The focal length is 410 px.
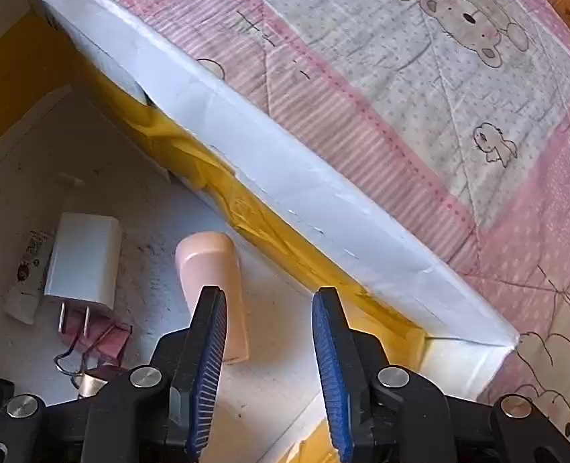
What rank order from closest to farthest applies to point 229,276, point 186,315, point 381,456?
point 381,456, point 229,276, point 186,315

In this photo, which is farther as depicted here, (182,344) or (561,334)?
(561,334)

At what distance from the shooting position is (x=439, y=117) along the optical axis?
0.792 feet

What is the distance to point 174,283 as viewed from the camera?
7.72 inches

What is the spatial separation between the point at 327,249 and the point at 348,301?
0.038 meters

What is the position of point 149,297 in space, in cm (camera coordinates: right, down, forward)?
(-6.6, 3.3, 19.3)

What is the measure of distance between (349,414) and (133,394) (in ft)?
0.144

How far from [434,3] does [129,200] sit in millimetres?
261

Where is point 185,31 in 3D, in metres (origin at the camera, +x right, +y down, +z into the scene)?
(-0.062, -0.124, 0.229)

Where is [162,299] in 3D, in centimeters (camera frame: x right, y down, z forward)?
(-5.9, 3.4, 19.3)

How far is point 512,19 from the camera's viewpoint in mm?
279

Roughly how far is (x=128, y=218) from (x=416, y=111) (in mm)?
180

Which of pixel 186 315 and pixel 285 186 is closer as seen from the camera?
pixel 285 186

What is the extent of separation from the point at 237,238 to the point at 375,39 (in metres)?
0.162

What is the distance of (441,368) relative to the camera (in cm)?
11.3

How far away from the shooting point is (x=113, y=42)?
0.336ft

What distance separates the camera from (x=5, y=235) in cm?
18.6

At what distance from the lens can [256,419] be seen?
187 mm

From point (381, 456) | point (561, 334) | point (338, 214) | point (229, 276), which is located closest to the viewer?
point (381, 456)

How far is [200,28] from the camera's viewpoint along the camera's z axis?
0.760 feet

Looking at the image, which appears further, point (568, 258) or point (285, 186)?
point (568, 258)

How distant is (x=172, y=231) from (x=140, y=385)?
0.128 m

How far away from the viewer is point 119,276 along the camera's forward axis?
192 mm
